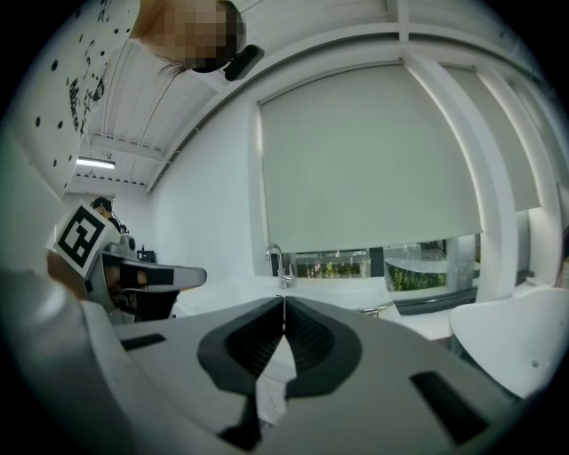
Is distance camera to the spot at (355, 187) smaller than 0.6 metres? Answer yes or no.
No
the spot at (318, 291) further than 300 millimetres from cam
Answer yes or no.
Yes
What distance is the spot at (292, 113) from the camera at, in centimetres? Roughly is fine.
About 94 centimetres.
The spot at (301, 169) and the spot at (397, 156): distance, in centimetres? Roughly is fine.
roughly 63 centimetres
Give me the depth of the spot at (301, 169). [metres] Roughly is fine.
Looks like 0.90 metres.
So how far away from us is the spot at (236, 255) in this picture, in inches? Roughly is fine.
It's about 38 inches away.
